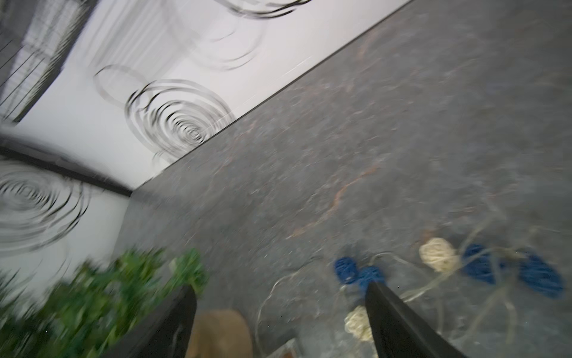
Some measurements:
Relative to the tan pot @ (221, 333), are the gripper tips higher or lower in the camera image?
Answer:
The gripper tips are higher in the camera image.
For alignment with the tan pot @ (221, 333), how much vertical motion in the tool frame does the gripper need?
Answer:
Target offset 20.4 cm down.
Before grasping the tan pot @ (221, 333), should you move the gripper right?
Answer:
No
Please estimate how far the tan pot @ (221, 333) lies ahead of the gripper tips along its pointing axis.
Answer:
That'd be 8.9 cm.
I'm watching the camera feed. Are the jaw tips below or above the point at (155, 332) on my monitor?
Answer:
The jaw tips appear above the point at (155, 332) in the image.
